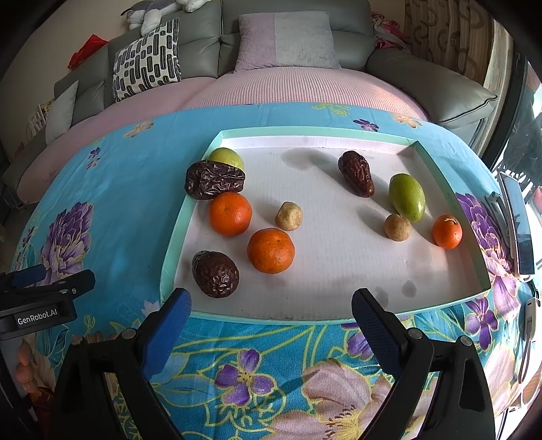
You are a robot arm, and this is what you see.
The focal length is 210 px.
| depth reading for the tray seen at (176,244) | 0.160 metres. |
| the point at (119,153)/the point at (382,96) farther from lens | The point at (382,96). |
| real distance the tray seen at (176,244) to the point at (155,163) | 0.193 metres. |
